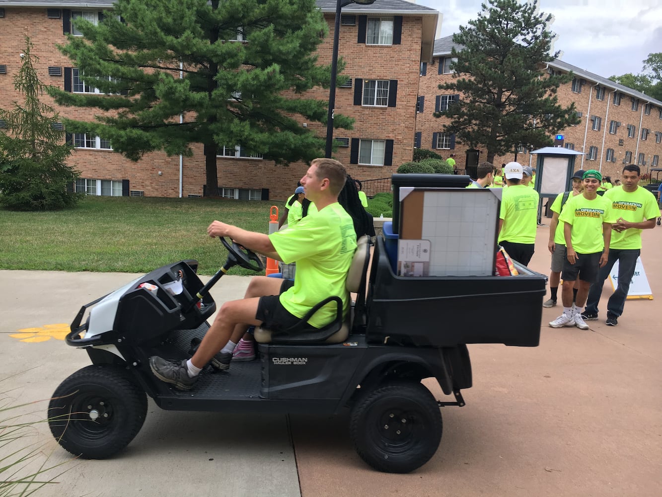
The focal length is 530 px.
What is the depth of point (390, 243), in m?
3.455
